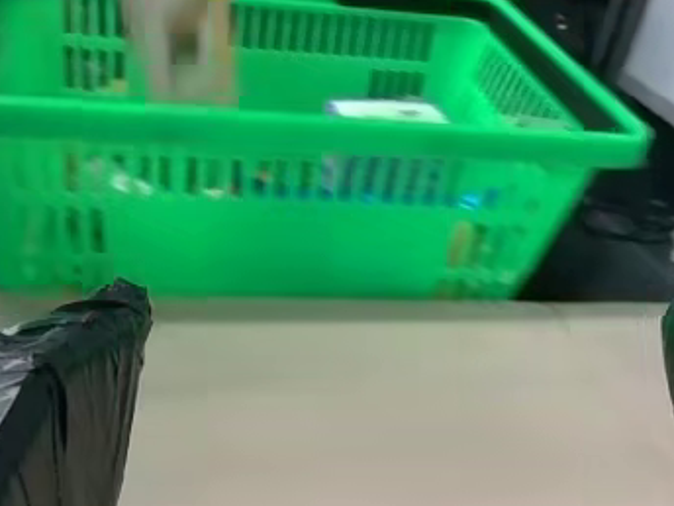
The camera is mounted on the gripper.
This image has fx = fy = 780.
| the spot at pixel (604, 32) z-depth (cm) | 114.1 |
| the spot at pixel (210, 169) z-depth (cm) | 43.5 |
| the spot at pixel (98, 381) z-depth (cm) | 8.2 |
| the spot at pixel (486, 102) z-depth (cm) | 63.4 |
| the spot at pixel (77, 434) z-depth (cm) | 7.5 |
